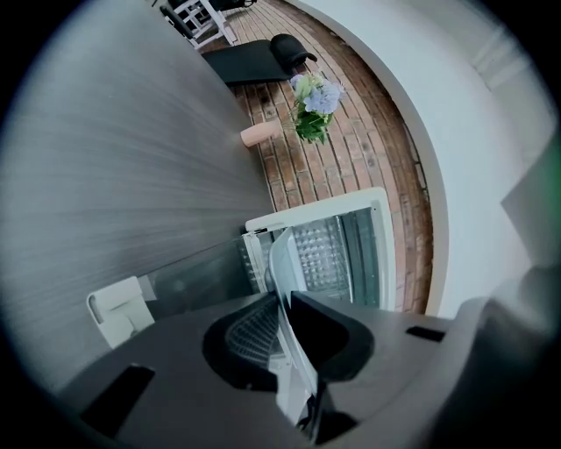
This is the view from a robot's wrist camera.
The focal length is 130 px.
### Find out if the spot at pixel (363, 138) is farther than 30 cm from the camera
Yes.

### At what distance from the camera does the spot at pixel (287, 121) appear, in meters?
0.499 m.

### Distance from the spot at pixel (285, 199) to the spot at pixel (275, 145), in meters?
0.245 m.

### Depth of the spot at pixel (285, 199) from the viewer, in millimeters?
541 mm.

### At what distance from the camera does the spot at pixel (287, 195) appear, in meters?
0.538 m.

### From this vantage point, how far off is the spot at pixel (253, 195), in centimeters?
37.5 cm.

